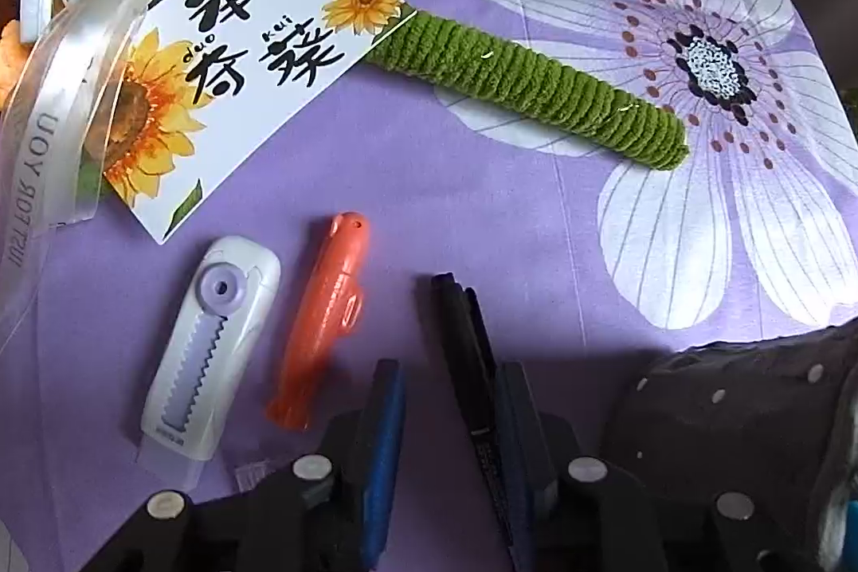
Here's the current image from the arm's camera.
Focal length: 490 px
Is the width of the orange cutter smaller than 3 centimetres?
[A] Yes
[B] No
A

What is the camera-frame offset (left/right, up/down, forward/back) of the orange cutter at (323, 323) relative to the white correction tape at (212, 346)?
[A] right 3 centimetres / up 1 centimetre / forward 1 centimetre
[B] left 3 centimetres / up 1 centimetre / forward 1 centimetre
A

